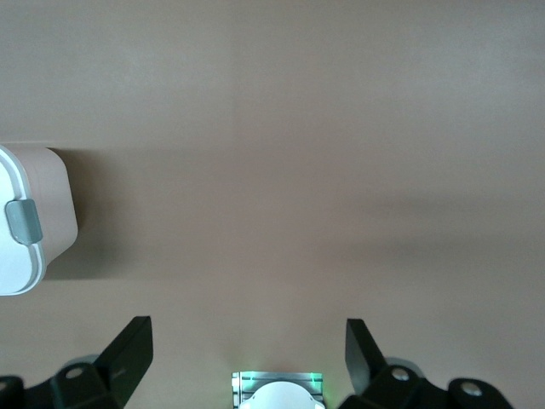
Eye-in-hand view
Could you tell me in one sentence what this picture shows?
A white container with a grey clip sits at the left edge of a mostly bare beige surface, with two black gripper fingers and a white rounded part lit by green lights at the bottom.

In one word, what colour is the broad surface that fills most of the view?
Beige

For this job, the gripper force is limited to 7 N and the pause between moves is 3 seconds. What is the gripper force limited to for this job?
The gripper force is limited to 7 N.

I need to know which is nearer the camera, the point at (418, 141) or the table seen at (247, 354).
The point at (418, 141), I think.

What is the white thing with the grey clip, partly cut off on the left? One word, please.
Container

